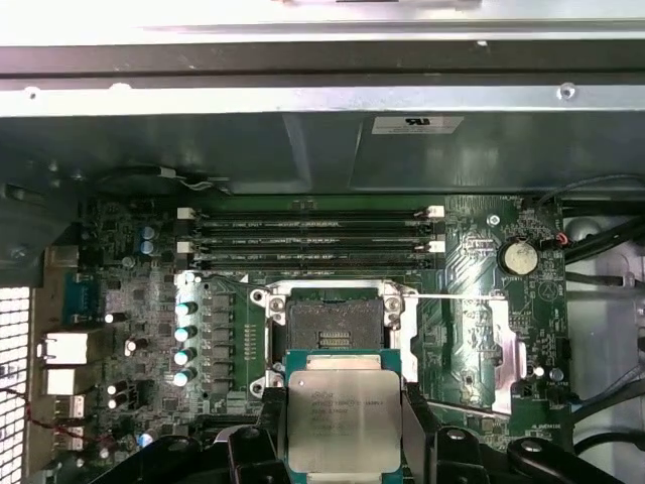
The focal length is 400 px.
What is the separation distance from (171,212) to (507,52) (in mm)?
209

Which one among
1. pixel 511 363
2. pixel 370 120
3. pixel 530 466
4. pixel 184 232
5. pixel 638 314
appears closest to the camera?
pixel 530 466

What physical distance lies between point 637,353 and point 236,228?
0.879 ft

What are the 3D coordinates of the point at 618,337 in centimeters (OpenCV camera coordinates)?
(19.2, 5.9, 25.5)

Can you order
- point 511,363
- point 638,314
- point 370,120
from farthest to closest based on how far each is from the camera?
1. point 638,314
2. point 511,363
3. point 370,120

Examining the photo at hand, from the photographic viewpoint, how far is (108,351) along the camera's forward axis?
0.24 meters

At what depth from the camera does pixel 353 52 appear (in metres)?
0.10

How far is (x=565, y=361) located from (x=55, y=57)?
11.22 inches

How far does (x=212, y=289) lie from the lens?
247 mm

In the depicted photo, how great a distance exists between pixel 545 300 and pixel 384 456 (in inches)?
6.13

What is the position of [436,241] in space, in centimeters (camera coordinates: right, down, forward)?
(6.7, -0.3, 23.1)

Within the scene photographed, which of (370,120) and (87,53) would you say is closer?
(87,53)

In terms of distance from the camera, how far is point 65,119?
0.11 metres

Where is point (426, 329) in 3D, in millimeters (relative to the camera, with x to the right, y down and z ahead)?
(65, 51, 244)

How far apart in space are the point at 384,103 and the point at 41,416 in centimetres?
24.4

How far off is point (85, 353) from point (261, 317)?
0.324ft

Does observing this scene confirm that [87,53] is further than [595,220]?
No

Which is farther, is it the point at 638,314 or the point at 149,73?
the point at 638,314

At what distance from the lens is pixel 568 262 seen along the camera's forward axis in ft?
0.84

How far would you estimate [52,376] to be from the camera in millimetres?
217

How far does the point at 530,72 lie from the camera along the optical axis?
0.332 ft

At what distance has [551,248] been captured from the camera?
0.24 metres

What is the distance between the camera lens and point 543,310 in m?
0.24
